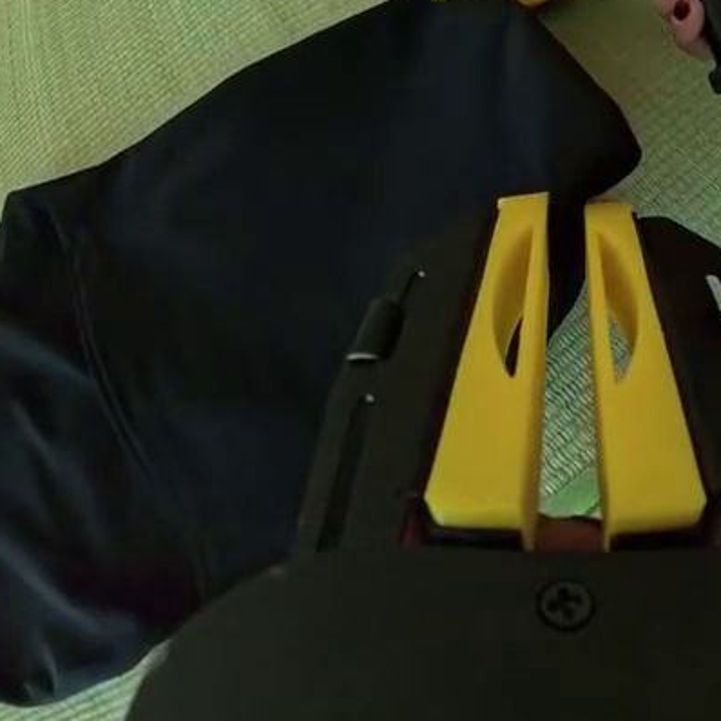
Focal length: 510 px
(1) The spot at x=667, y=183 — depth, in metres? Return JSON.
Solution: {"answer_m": 0.233}
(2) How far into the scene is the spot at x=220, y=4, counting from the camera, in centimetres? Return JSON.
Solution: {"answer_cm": 33.5}
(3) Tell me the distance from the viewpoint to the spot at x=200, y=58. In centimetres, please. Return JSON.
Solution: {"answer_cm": 33.4}
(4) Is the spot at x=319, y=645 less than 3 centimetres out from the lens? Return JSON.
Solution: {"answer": false}
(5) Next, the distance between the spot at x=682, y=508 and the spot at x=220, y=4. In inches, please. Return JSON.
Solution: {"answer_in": 16.8}
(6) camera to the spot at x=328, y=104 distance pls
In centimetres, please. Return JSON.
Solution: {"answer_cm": 26.8}
